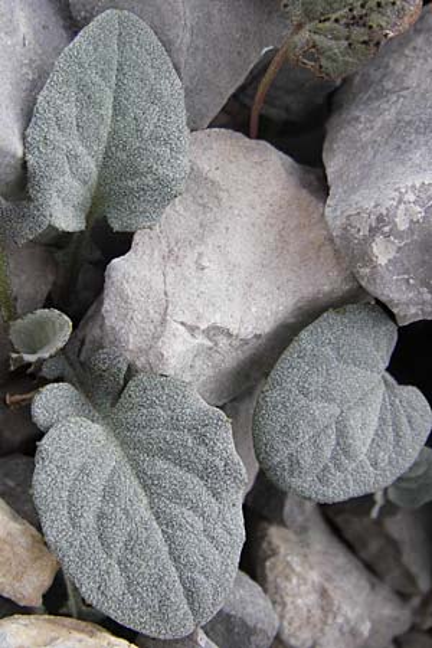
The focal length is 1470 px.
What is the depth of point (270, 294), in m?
0.26
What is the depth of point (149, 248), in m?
0.26
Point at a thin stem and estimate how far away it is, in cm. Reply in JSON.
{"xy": [268, 84], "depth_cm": 27.3}
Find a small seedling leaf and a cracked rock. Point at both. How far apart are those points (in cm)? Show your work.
Small seedling leaf: at (39, 336), depth ~ 26.2 cm
Cracked rock: at (225, 271), depth ~ 26.2 cm
Gap across the image ~ 3.5 cm
Depth gap = 26.2 - 26.2 = 0.0 cm
Total distance = sqrt(gap across the image**2 + depth gap**2) = sqrt(3.5**2 + 0.0**2) = 3.5 cm
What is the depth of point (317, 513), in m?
0.30
